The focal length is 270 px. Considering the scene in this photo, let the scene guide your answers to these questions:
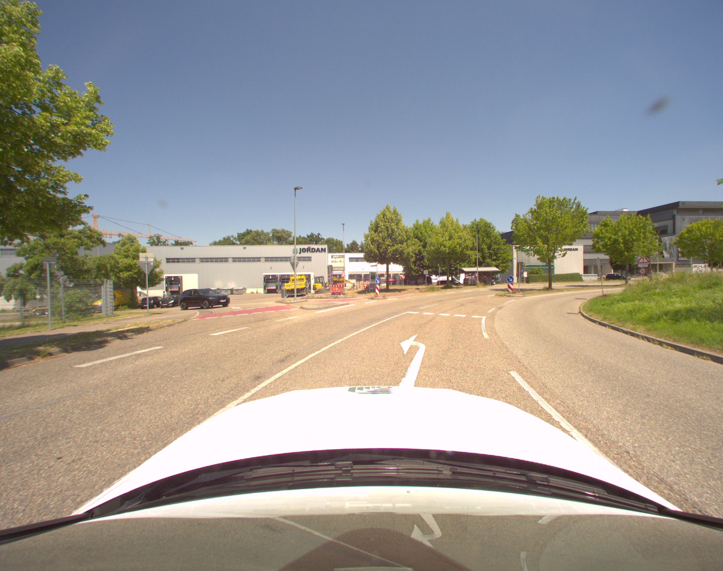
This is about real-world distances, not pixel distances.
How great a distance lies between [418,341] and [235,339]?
4973mm

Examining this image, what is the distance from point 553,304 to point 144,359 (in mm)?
19864

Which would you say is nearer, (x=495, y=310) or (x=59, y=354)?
(x=59, y=354)

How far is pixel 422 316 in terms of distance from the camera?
12.1m

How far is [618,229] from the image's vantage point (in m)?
33.8

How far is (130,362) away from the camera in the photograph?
5.25 metres

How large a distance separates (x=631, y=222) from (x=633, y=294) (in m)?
26.4

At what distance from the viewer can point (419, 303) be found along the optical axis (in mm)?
17786

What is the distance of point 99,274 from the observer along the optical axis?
21.4 meters

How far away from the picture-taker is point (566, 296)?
2217 centimetres

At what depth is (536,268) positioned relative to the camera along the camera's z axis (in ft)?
154

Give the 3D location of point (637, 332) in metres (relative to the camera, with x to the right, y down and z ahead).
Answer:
(7.61, 1.34, 7.59)

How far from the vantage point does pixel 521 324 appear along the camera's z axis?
984 centimetres

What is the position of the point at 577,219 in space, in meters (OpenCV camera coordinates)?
(21.39, -6.46, 27.46)

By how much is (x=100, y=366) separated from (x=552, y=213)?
104 feet

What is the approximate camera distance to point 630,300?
12163mm

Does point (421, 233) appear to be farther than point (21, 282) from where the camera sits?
Yes

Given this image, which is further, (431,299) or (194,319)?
(431,299)

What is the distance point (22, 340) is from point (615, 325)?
1823 cm

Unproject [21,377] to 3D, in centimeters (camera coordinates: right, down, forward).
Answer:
(-564, 150, 443)

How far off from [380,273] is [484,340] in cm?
6334

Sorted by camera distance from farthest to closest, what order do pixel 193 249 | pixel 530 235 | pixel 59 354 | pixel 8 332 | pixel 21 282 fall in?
pixel 193 249 → pixel 530 235 → pixel 21 282 → pixel 8 332 → pixel 59 354

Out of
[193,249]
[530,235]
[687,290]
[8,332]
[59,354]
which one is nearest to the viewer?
[59,354]
